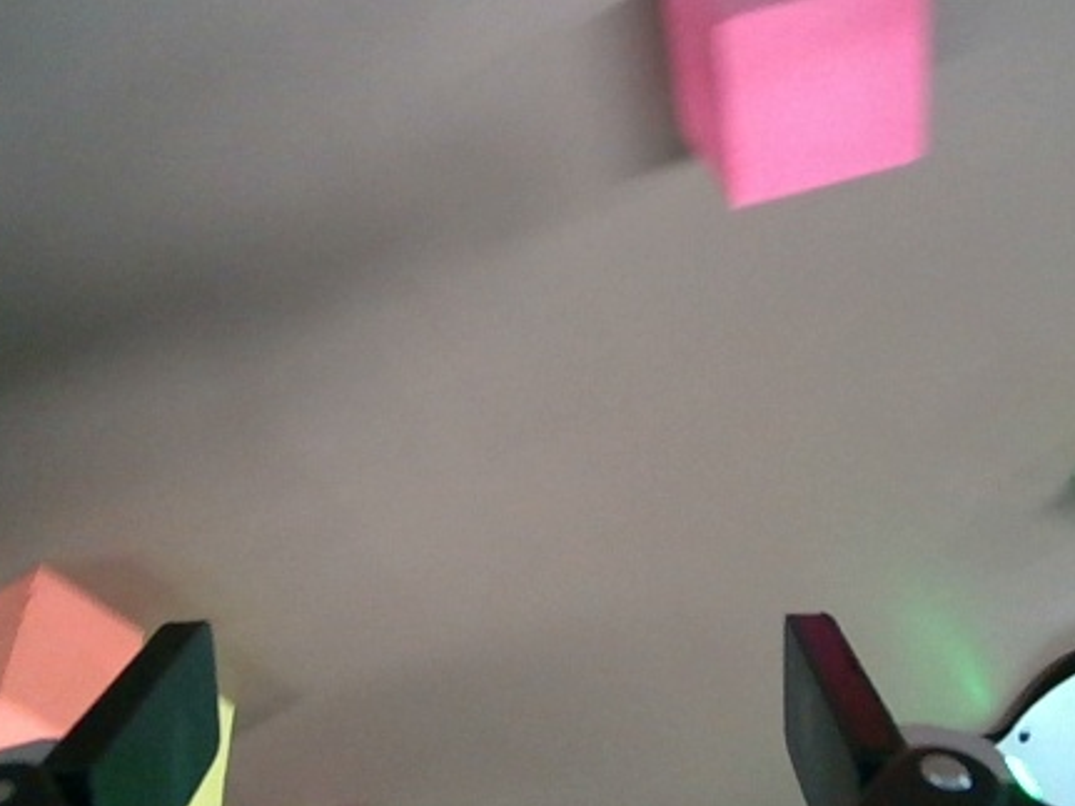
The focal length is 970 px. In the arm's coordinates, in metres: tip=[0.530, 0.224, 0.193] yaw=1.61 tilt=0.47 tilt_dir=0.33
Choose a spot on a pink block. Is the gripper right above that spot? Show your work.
Pink block: pixel (796, 31)
Going straight down, the gripper lands at: (444, 150)
Gap right in the picture ≈ 0.096 m
Gap up in the picture ≈ 0.054 m
Picture right, in the arm's axes = (cos(yaw), sin(yaw)) = (cos(1.61), sin(1.61)) = (-0.039, 0.999)
Picture up, in the arm's axes = (-sin(yaw), cos(yaw)) = (-0.999, -0.039)
Move = gap right × picture right + gap up × picture up = 0.096 × (-0.039, 0.999) + 0.054 × (-0.999, -0.039) = (-0.058, 0.094) m
Goal = tip + move = (0.530, 0.224) + (-0.058, 0.094) = (0.472, 0.318) m
Distance to move = √((-0.058)² + 0.094²) = 0.110 m
Lined up (within 0.02 m)? 0.110 ≥ 0.02, so no
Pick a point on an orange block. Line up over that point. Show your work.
Orange block: pixel (21, 662)
Going straight down, the gripper lands at: (444, 150)
Gap right in the picture ≈ -0.174 m
Gap up in the picture ≈ -0.176 m
Picture right, in the arm's axes = (cos(yaw), sin(yaw)) = (cos(1.61), sin(1.61)) = (-0.039, 0.999)
Picture up, in the arm's axes = (-sin(yaw), cos(yaw)) = (-0.999, -0.039)
Move = gap right × picture right + gap up × picture up = -0.174 × (-0.039, 0.999) + (-0.176) × (-0.999, -0.039) = (0.183, -0.167) m
Goal = tip + move = (0.530, 0.224) + (0.183, -0.167) = (0.713, 0.057) m
Distance to move = √(0.183² + (-0.167)²) = 0.248 m
Lined up to begin with (within 0.02 m)? 0.248 ≥ 0.02, so no
